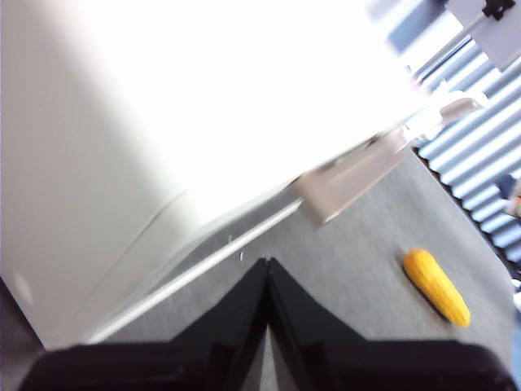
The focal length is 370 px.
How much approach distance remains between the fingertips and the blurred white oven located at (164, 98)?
24 mm.
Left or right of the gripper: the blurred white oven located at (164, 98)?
Left.
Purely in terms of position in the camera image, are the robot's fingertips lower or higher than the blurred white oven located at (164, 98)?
Lower.
